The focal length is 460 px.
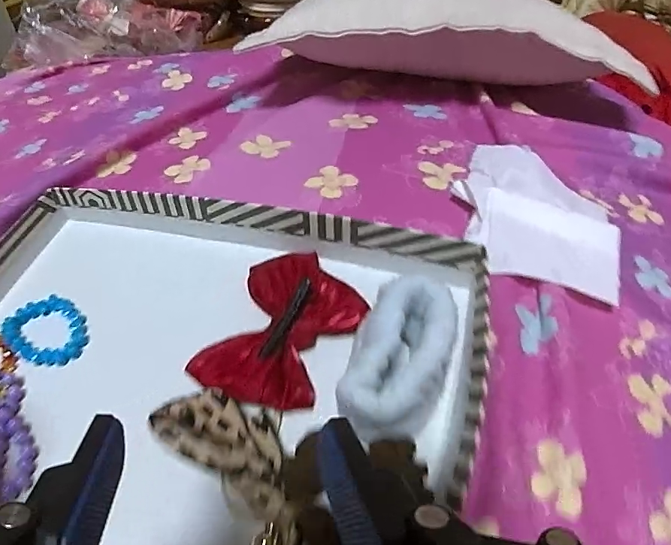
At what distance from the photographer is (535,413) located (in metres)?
0.223

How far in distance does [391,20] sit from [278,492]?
0.395 metres

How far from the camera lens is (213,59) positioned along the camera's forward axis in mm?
585

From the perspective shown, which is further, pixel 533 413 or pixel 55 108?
pixel 55 108

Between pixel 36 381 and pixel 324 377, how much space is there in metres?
0.177

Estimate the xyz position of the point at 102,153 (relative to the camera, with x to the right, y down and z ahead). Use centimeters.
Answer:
(-21.5, -11.8, 38.7)

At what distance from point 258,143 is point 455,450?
1.046 feet

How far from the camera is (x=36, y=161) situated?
1.437 feet

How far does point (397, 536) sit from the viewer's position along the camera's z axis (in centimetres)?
7.4

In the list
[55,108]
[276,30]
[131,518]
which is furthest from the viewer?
[55,108]

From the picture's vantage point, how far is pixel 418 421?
20.9cm

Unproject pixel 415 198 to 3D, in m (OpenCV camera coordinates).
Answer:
(0.064, -0.057, 0.353)

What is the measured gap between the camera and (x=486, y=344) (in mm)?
212

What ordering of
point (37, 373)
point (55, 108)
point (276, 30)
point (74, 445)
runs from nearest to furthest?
point (74, 445) < point (37, 373) < point (276, 30) < point (55, 108)

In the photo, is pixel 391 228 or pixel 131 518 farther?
pixel 391 228

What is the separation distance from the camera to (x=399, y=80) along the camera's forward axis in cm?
50.1

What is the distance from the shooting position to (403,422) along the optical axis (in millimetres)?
194

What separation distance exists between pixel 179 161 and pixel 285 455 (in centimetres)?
29.8

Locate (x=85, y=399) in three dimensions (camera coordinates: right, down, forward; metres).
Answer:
(-0.141, 0.073, 0.228)

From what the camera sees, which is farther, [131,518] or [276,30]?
[276,30]

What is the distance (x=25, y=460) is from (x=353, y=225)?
0.233 meters

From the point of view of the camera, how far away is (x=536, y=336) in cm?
25.9

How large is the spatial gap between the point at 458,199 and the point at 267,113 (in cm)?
22.4
